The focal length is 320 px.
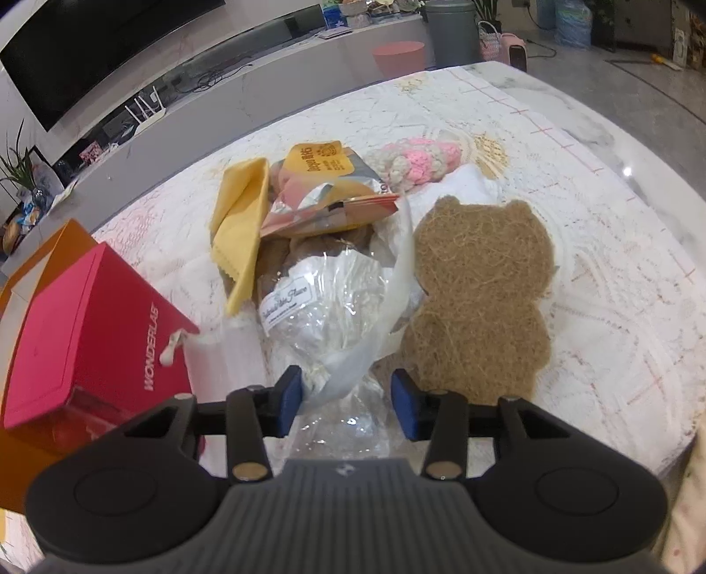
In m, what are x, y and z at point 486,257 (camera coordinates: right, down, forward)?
(0.066, -0.019, 0.149)

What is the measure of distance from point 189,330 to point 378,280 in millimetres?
182

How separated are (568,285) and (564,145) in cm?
19.1

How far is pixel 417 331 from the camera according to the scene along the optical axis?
5.58 inches

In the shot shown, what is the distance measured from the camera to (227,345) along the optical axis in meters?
0.236

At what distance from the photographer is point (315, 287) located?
0.468 feet

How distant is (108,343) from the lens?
0.495ft

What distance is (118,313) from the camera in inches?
6.62

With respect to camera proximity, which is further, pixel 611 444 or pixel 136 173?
pixel 136 173

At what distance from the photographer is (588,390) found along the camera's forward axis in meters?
0.155

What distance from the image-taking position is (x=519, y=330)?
0.465 ft

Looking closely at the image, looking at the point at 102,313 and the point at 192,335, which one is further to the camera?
the point at 192,335

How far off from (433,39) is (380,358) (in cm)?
169.1

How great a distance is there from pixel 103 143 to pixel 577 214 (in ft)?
7.082

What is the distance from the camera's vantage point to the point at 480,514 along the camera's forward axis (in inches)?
1.86

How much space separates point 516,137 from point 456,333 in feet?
0.904

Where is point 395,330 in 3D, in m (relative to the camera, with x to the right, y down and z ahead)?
(0.020, 0.013, 0.139)

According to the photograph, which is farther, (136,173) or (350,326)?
(136,173)

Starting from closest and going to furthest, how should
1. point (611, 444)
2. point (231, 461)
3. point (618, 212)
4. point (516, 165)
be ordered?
point (231, 461)
point (611, 444)
point (618, 212)
point (516, 165)

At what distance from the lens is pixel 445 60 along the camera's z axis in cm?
124.9

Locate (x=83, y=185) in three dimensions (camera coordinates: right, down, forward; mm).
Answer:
(-1431, -609, 1286)

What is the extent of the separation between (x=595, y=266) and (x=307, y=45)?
5.259 ft

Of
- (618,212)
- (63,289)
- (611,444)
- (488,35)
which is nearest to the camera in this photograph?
(611,444)
